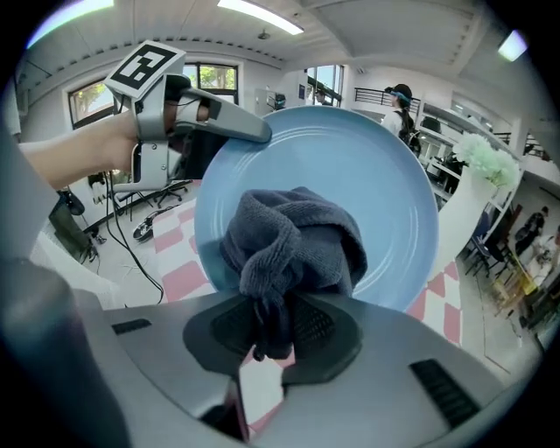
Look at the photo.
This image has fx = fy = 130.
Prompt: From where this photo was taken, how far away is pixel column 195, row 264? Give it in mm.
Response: roughly 231 millimeters

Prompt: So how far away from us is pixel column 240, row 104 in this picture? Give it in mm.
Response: roughly 2430 millimeters

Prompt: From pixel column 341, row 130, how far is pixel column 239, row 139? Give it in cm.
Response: roughly 13.2 centimeters

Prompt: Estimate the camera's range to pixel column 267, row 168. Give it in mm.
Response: roughly 158 millimeters

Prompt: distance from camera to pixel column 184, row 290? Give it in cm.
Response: roughly 18.9 centimeters

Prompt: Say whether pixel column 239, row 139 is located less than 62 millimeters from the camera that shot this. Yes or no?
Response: no

